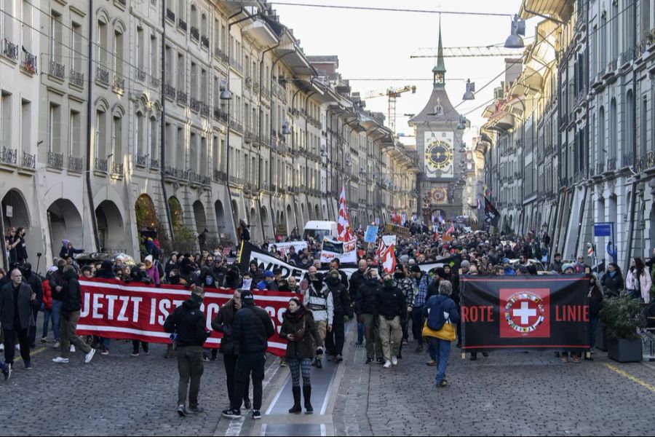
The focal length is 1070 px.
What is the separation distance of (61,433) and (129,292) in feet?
25.1

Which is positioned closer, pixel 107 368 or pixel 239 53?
pixel 107 368

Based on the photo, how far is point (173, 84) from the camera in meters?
43.5

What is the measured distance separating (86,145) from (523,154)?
51.4 metres

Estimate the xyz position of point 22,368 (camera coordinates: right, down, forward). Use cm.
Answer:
(-487, 240, 1702)

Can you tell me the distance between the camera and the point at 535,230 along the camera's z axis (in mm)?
69375

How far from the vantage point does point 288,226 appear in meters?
69.2

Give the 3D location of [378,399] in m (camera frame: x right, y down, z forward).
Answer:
(0.69, 2.45, 14.43)

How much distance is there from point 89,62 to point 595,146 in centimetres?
1914

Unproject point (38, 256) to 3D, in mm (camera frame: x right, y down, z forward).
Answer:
(-7331, 971, 27109)

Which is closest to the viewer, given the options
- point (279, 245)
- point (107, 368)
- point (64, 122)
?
point (107, 368)

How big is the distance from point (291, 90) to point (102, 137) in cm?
3644

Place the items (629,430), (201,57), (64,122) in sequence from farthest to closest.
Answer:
1. (201,57)
2. (64,122)
3. (629,430)

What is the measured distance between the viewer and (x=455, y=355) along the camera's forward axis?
19922 mm

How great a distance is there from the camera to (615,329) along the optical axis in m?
18.3

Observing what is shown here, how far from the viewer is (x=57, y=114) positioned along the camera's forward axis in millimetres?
31484

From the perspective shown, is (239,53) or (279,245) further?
(239,53)

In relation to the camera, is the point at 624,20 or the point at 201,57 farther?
the point at 201,57

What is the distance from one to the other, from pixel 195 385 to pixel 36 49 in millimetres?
18901

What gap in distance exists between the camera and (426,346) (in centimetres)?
2181

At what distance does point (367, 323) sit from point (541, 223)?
4837 cm

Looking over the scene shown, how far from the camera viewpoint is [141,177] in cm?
3912

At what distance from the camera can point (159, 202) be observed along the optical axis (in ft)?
134
